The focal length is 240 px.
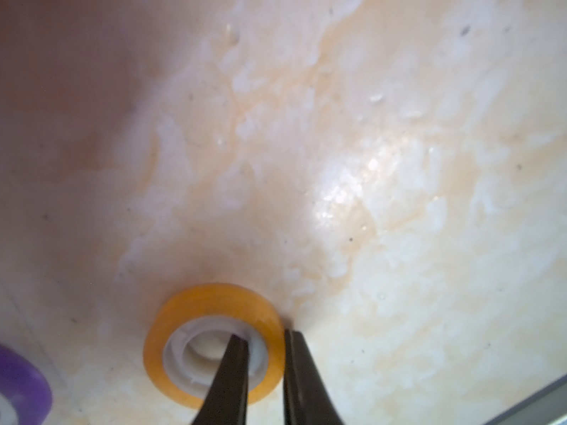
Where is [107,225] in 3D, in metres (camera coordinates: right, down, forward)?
(-0.058, 0.004, 0.073)

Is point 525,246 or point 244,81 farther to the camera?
point 525,246

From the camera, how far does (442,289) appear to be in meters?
0.10

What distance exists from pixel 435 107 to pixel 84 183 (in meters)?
0.11

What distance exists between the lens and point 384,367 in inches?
4.46

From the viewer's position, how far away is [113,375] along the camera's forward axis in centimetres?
9.5

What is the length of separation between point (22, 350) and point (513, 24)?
0.633ft

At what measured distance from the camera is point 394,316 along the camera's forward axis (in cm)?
10.3

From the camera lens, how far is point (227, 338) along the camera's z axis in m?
0.09

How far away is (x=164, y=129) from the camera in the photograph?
6.6 centimetres

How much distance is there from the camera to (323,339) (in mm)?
103

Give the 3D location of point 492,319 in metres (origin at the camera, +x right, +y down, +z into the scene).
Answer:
(0.089, 0.043, 0.111)

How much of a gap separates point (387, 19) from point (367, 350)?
113 millimetres

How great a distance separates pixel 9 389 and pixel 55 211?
7.2cm

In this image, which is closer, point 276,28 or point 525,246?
point 276,28

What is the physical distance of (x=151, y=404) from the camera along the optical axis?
0.10 metres
